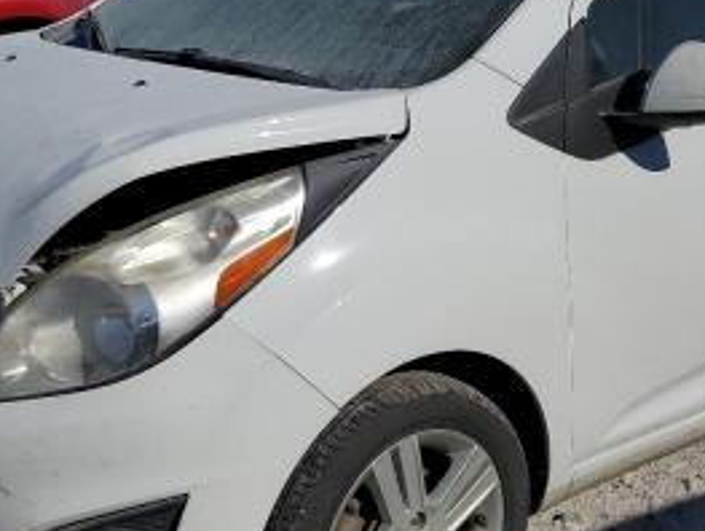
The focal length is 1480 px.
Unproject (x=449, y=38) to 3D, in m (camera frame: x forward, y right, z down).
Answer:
(3.09, 0.20, -0.48)

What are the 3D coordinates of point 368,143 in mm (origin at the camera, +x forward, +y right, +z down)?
(2812, 31, -232)

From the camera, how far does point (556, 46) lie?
10.0 ft

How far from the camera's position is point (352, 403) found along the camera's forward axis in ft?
8.85

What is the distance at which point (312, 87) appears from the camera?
304 centimetres

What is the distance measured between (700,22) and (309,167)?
1144 millimetres

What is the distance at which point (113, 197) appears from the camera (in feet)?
8.88

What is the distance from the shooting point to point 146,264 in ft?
8.59

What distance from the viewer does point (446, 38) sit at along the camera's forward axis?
10.2ft

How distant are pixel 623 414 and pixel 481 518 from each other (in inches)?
17.1

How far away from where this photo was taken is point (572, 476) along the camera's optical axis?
317cm

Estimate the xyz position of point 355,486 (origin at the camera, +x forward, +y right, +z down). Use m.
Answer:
(2.74, 0.01, 0.41)

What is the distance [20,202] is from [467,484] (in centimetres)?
103

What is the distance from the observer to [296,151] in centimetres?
276

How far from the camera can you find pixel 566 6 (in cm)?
310

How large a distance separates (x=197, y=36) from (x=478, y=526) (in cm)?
133
